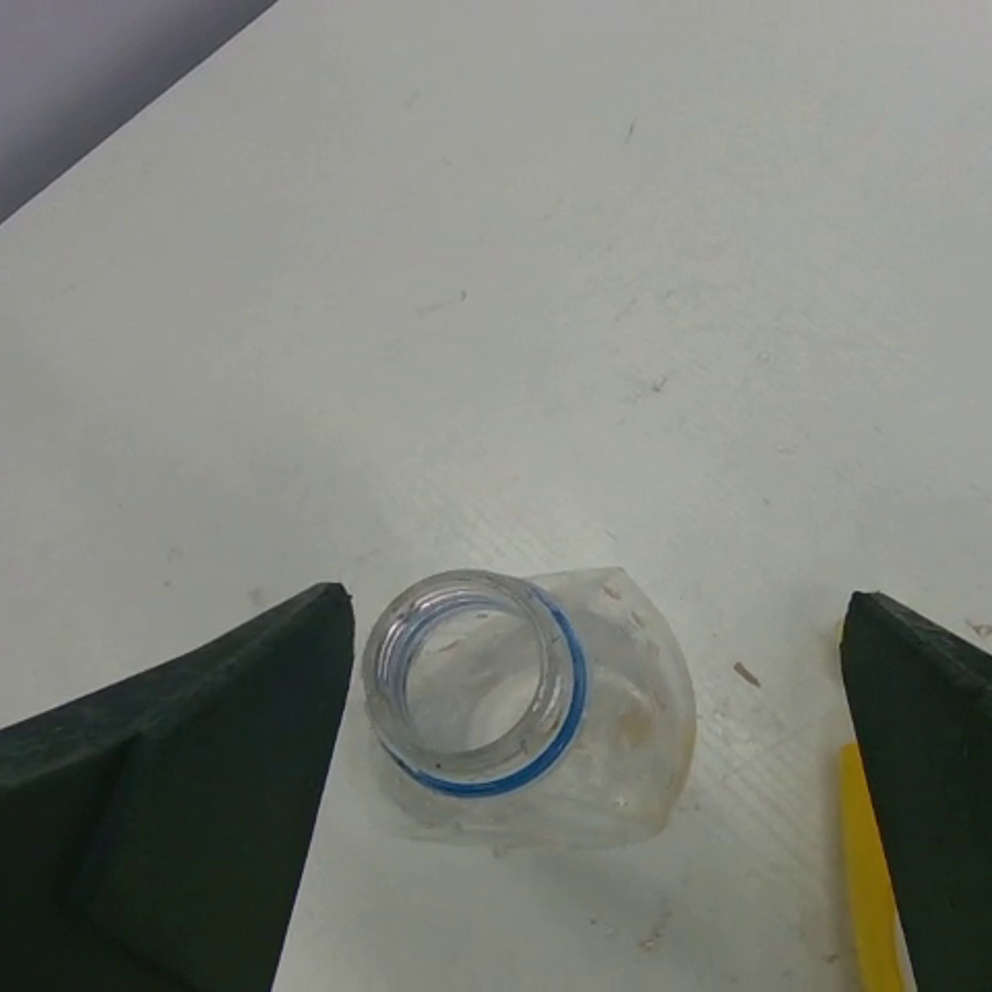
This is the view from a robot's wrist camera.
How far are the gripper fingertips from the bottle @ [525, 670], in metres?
0.029

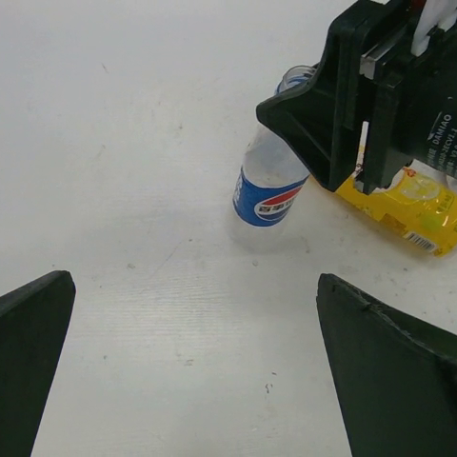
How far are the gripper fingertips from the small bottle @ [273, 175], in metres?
0.182

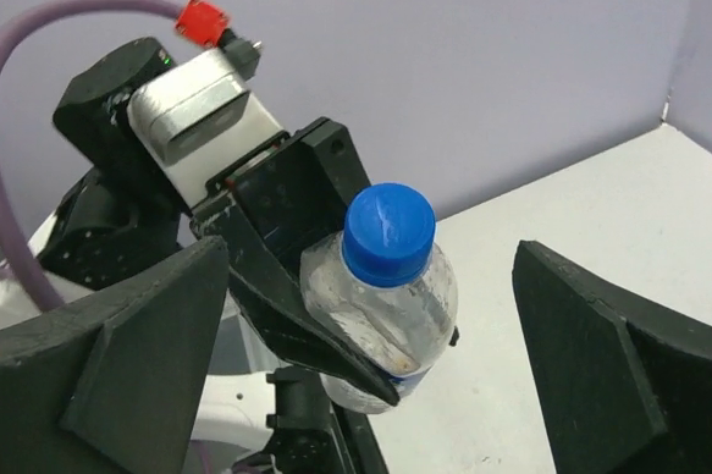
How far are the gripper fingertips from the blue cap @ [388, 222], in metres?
0.025

